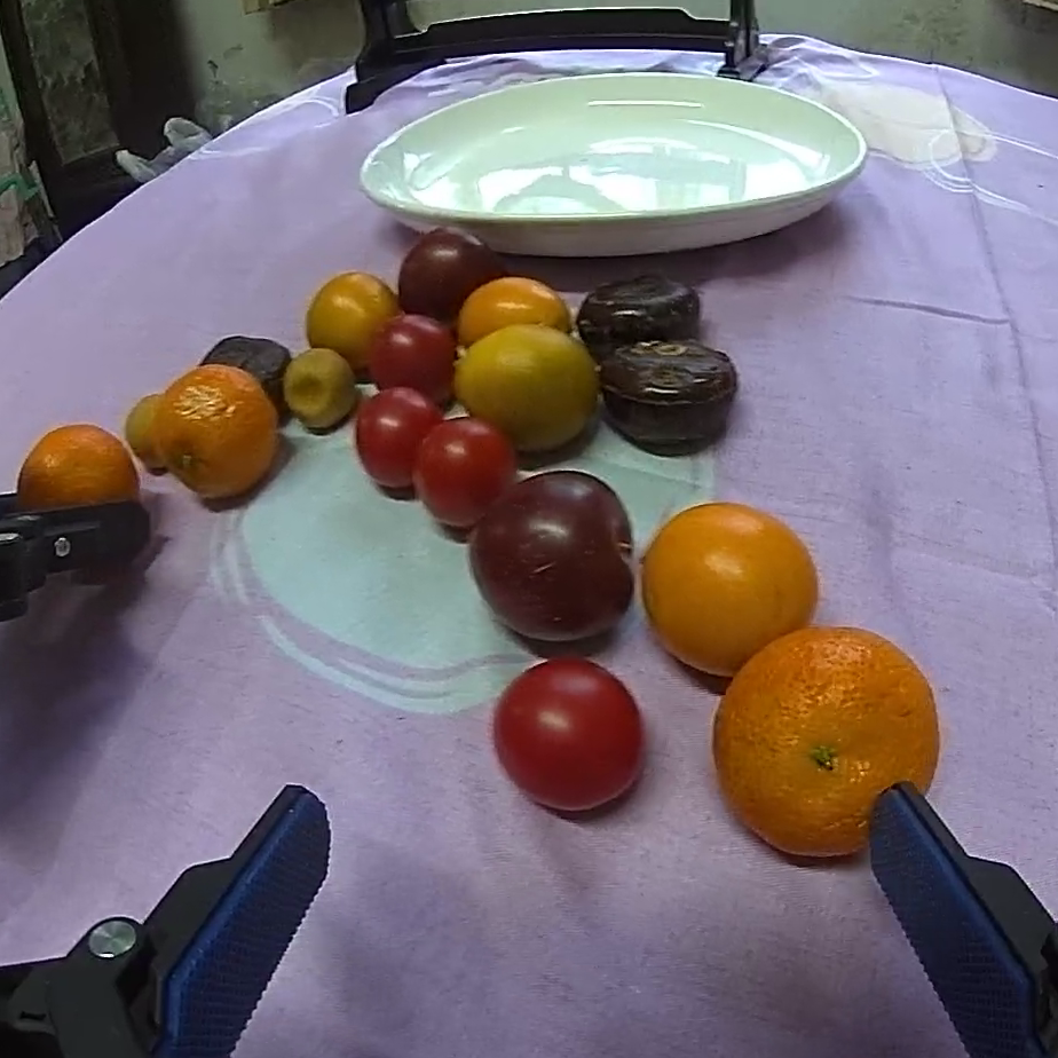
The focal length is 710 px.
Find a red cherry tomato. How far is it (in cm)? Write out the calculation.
Position in the image: (569, 723)
Endpoints: (529, 669), (608, 801)
Apparent span = √((608 − 529)² + (801 − 669)²) = 154 px
Physical span ≈ 3.0 cm
Distance from the camera = focal length × physical span ÷ apparent span = 710 × 3.0 ÷ 154 = 13.8 cm
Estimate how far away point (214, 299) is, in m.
0.30
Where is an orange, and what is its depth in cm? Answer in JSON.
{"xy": [823, 723], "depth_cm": 11.8}
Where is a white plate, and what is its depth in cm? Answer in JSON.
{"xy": [582, 164], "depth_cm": 33.4}
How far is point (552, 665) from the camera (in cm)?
13.9
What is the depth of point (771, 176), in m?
0.31
